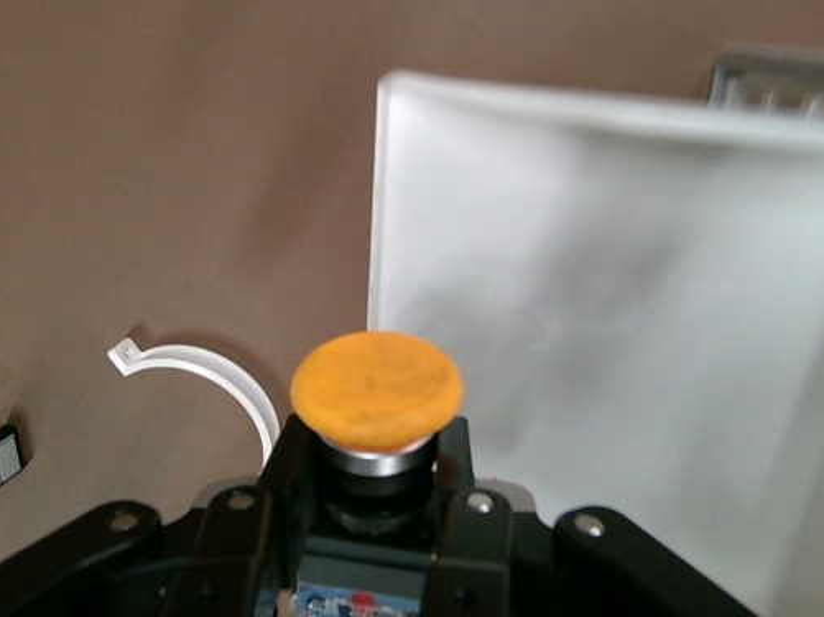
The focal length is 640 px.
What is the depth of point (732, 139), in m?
0.184
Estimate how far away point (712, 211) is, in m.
0.192
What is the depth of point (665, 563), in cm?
9.9
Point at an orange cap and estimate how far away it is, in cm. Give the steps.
Position in the image: (372, 390)
Endpoints: (291, 392), (462, 392)
Apparent span = 462 - 291 = 171 px
True span ≈ 3.7 cm
Depth = focal length * true span / apparent span = 640 * 3.7 / 171 = 13.8 cm
